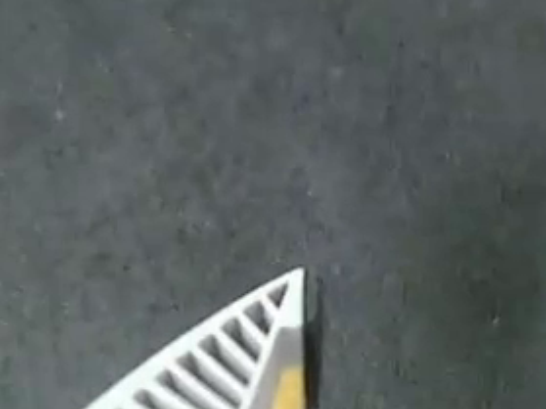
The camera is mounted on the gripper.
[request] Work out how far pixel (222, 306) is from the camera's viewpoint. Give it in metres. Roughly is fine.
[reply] 0.19 metres
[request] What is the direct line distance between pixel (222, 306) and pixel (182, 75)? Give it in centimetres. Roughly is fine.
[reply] 5 centimetres
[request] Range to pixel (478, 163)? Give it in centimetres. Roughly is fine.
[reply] 18 centimetres
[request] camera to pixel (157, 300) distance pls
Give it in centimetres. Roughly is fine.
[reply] 19 centimetres
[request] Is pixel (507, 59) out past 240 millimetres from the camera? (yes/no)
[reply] no
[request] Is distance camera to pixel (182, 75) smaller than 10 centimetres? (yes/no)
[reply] no
